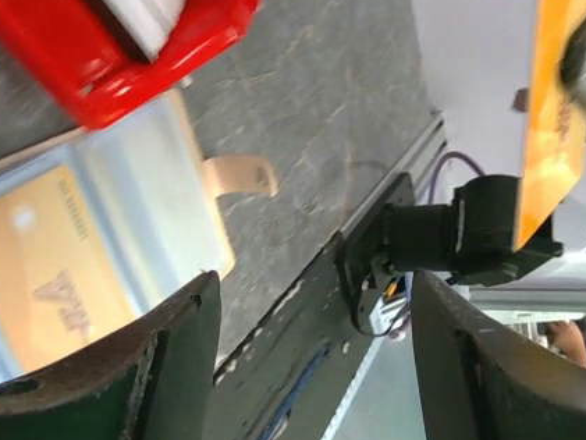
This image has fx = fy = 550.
> Estimate the distance that separates the point at 208,57 and the point at 309,298. (Unit: millimeters) A rough figure will do. Digits only.
230
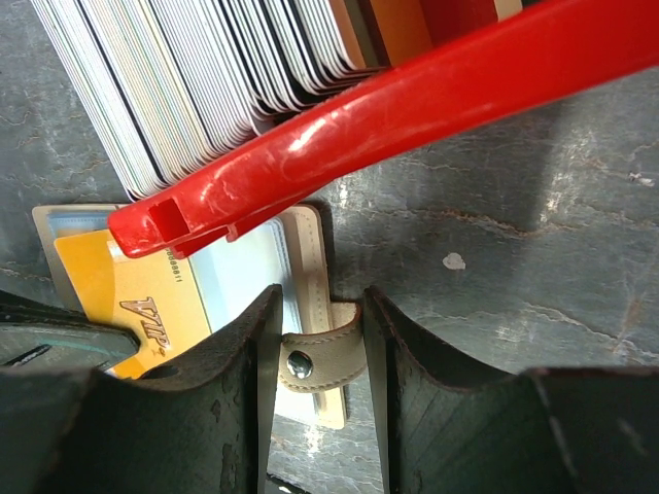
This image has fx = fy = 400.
> Estimate the distance that separates the point at 500,360 and the point at 598,353. (Unit: millimeters) A rough figure will do. Digits only.
30
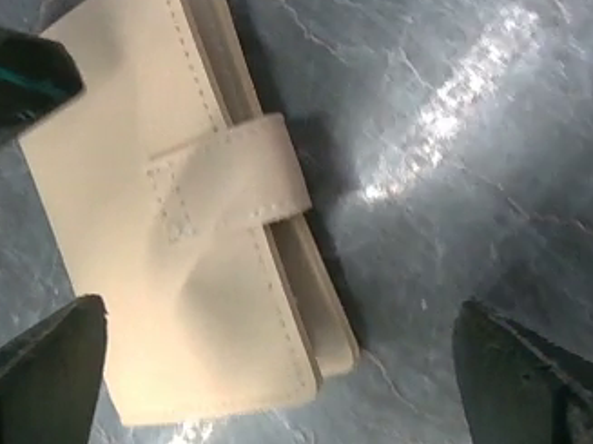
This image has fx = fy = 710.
> Estimate the distance that separates the point at 71,154 and the point at 524,437. (Unit: millimeters) A rough figure will do. Digits only.
128
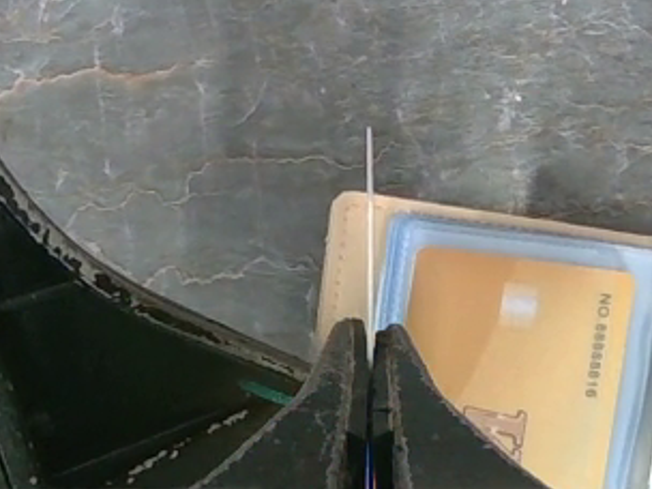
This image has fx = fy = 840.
> Estimate the distance that separates the point at 610,166 and the point at 11,221. (Unit: millimeters) A rough figure will do. Digits only.
139
